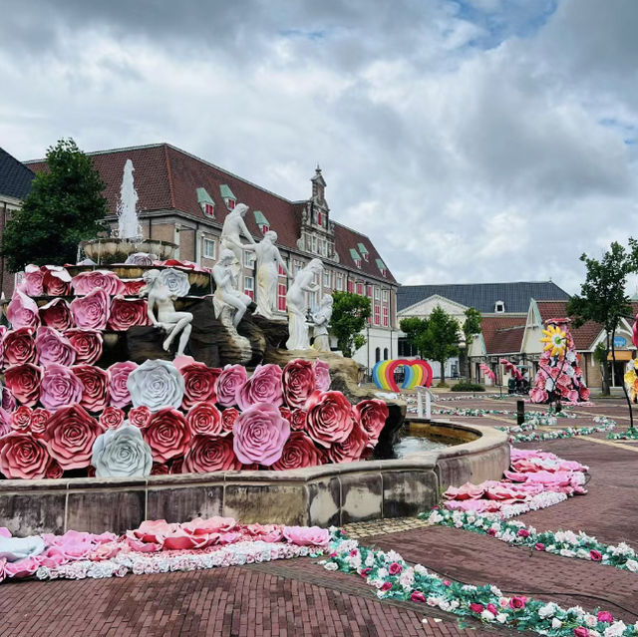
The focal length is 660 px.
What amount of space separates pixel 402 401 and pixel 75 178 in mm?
29330

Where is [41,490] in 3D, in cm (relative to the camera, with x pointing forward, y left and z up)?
(630, 267, -166)

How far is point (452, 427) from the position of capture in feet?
45.4

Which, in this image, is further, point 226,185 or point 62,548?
point 226,185

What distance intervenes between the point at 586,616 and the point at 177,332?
23.1ft

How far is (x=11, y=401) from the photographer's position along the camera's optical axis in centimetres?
826

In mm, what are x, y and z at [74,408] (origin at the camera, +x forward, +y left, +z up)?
(7215, 2690, -986)

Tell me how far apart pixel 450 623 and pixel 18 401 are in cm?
607

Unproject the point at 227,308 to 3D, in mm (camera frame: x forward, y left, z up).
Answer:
(10805, 1502, 164)

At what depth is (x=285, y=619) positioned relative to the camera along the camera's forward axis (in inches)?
173

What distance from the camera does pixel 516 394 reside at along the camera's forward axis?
4447 cm

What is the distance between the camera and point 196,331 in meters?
10.6

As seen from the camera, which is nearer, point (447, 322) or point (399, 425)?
point (399, 425)

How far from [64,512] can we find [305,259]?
6004 centimetres

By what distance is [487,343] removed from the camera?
6919 centimetres

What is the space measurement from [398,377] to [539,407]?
26512 mm

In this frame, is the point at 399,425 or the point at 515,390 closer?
the point at 399,425

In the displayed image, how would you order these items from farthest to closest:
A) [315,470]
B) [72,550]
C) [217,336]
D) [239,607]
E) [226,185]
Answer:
[226,185], [217,336], [315,470], [72,550], [239,607]

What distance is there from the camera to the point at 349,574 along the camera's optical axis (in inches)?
210

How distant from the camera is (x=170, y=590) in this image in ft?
16.4

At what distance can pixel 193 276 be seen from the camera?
42.3ft

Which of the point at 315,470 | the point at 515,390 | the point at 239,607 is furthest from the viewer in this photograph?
the point at 515,390

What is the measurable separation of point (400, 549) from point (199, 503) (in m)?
2.01
